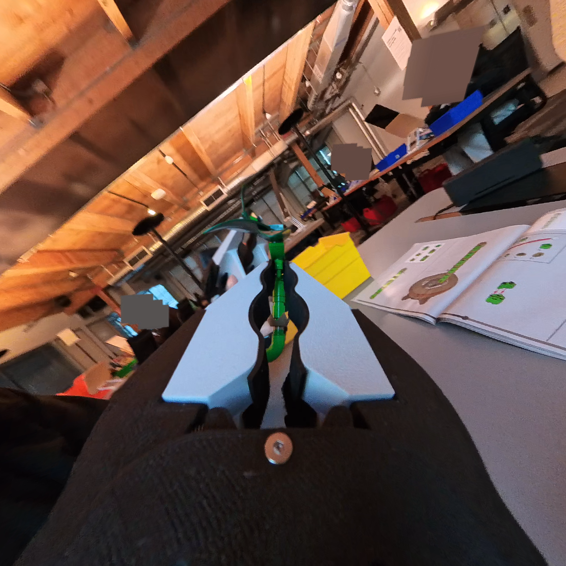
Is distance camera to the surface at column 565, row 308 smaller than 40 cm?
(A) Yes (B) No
A
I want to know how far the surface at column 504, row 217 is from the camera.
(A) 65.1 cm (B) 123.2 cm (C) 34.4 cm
C
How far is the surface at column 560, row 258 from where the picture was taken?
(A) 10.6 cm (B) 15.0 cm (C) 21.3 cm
C
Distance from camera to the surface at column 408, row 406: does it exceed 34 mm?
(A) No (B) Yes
B
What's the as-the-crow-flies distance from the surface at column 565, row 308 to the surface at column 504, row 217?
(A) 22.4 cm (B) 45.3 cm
A
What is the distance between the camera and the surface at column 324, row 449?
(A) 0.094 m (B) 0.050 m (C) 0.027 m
B
